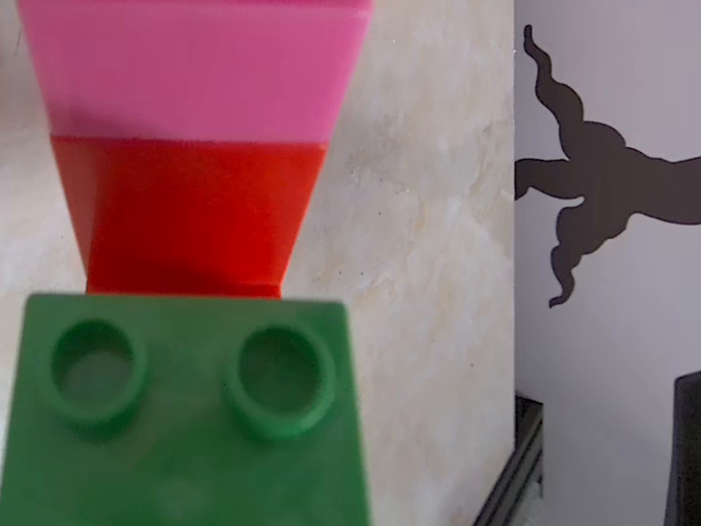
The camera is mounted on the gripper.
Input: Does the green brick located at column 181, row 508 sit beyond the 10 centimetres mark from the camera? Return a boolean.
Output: false
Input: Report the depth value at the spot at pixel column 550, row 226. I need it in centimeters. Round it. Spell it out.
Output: seventy-one centimetres
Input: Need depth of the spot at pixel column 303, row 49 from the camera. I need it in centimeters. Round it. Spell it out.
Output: six centimetres
